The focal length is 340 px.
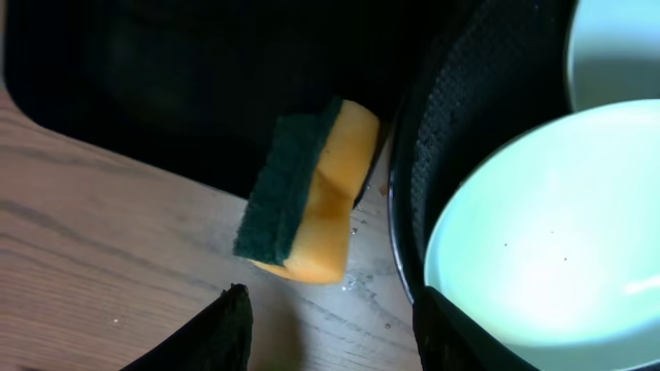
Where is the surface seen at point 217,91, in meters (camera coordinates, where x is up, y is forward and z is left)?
(0.057, 0.201, 0.070)

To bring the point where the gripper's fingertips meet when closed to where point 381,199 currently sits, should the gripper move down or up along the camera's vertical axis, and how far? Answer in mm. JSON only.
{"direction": "up", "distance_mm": 25}

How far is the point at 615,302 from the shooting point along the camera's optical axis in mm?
220

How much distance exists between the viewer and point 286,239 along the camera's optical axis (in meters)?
0.144

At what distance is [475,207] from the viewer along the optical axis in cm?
19.6

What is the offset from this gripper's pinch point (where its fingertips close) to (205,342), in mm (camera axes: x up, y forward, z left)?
(3, -30, 24)

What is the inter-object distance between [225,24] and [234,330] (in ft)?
0.561

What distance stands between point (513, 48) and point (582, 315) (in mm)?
182

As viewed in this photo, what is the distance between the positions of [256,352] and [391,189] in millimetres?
172

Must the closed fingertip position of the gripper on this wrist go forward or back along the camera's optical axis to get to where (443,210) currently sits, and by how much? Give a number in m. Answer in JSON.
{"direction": "forward", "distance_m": 0.090}

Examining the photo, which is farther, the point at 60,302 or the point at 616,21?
the point at 60,302

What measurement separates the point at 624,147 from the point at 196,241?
268mm

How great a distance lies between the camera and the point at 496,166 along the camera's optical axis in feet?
0.596

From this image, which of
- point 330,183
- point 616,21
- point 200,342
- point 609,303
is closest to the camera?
point 200,342

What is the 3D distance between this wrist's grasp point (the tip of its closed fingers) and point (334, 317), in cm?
16.6

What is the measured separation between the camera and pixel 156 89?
0.202m

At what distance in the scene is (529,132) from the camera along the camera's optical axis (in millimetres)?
170

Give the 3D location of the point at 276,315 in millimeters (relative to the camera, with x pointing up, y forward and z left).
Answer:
(-97, 250, 42)

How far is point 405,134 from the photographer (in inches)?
7.75

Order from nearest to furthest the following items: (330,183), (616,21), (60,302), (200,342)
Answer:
1. (200,342)
2. (330,183)
3. (616,21)
4. (60,302)

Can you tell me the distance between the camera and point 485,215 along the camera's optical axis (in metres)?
0.201

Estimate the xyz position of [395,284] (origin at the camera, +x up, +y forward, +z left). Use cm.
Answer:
(-7.0, 23.7, -4.5)

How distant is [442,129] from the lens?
0.200 m

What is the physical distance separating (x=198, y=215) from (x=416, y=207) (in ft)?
0.476

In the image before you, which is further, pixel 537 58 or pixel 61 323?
pixel 61 323

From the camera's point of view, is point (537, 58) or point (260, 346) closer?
point (537, 58)

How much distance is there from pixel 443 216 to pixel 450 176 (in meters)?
0.033
